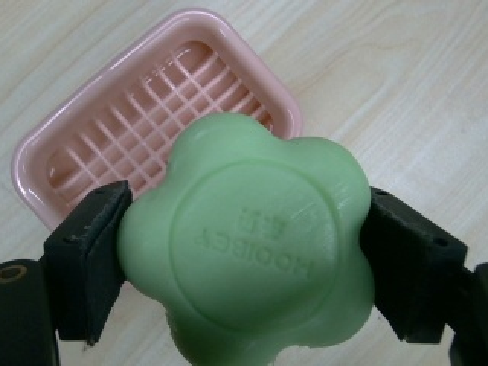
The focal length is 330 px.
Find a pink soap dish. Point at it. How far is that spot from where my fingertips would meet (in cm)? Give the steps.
Where the fingertips would meet: pixel (235, 205), depth ≈ 11.4 cm
Pink soap dish: pixel (189, 72), depth ≈ 16.9 cm
Ahead = object depth − fingertip depth = 16.9 − 11.4 = 5.5 cm
Right of the fingertips ≈ -1.9 cm
Down from the fingertips ≈ -6.4 cm
Distance = √(ahead² + right² + down²) = √(5.5² + (-1.9)² + (-6.4)²) = 8.6 cm
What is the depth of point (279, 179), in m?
0.073
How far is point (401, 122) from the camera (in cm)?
18.9
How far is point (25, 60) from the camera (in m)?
0.179
